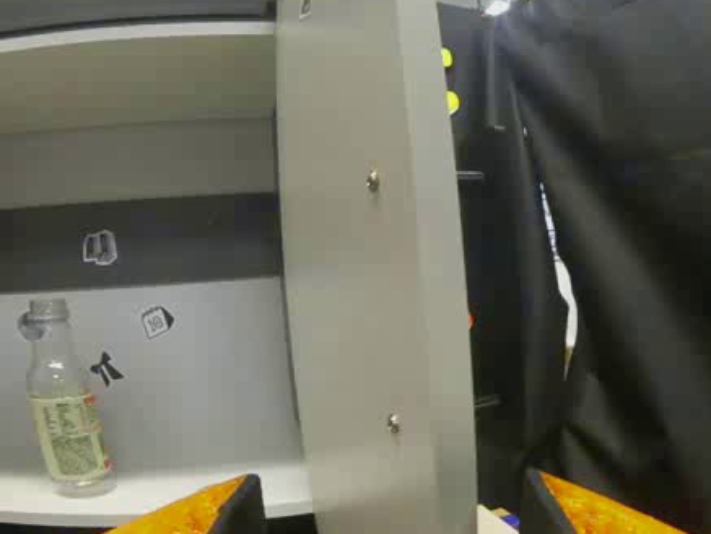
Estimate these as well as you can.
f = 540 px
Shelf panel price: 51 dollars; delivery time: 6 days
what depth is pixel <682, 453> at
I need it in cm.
78.3

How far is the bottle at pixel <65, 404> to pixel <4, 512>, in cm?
14.2

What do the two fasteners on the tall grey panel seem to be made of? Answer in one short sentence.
They seem to be made of shiny metal.

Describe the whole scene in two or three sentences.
A clear bottle with a pale label stands on a white shelf at the left, in front of a grey and white backing with small stickers on it. A tall grey panel with two screws rises through the middle, and dark, wrinkled sheeting hangs on the right. Two orange-patterned gripper fingers poke in along the bottom edge.

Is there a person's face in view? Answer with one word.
No

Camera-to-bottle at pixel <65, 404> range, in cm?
40.1

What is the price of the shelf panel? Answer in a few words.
51 dollars

